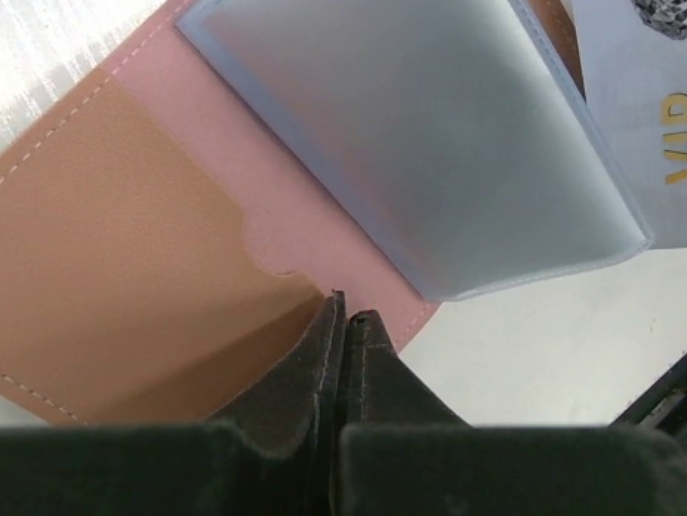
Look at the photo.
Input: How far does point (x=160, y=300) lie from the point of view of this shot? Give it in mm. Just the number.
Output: 131
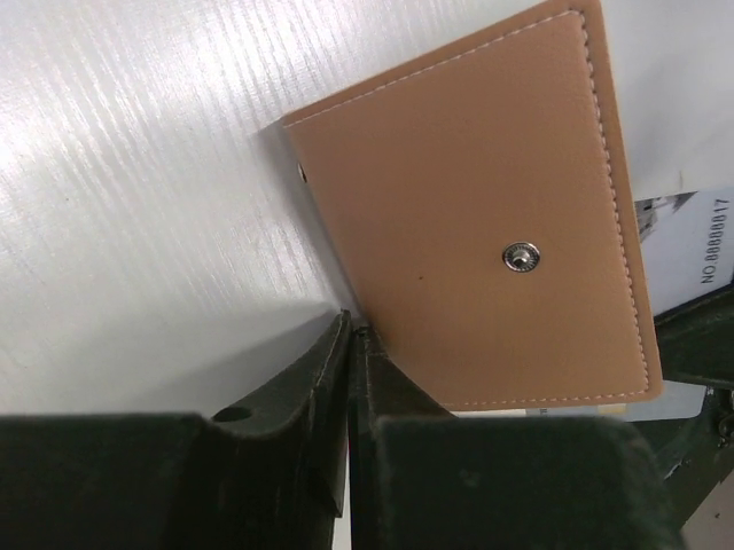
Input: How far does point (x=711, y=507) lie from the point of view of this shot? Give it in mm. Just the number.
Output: 332
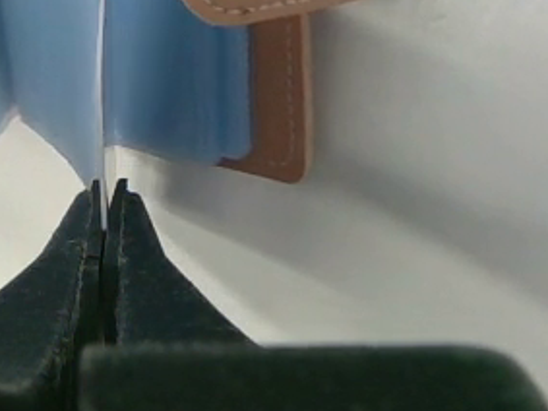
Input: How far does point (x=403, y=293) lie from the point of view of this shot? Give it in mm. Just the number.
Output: 172
